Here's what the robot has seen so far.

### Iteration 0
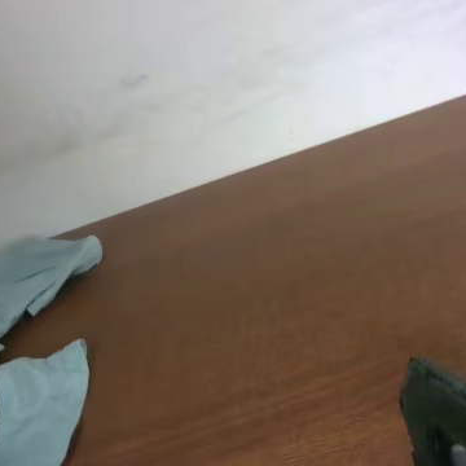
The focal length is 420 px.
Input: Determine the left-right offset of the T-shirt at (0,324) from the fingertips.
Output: left: 0.213 meters

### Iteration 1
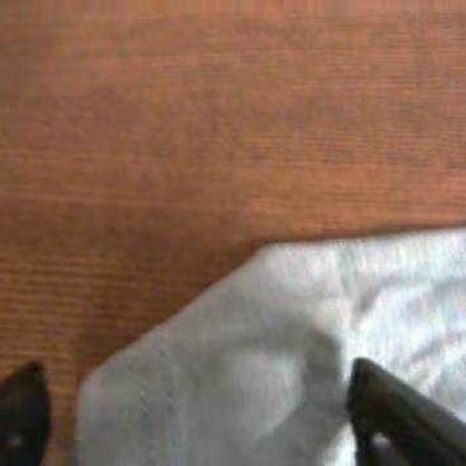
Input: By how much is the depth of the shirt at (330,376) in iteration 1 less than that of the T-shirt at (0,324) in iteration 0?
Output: 0.343 meters

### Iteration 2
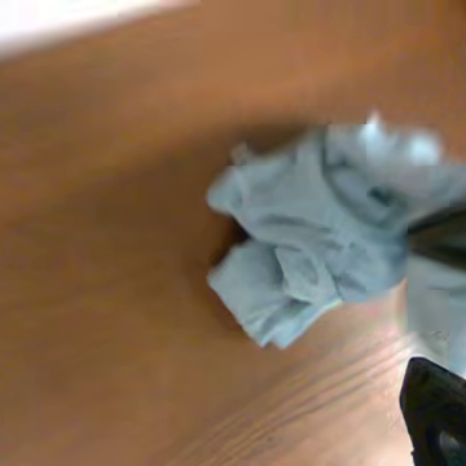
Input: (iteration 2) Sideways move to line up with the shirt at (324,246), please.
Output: right: 0.098 meters
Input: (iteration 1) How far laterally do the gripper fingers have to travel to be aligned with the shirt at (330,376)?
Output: right: 0.032 meters
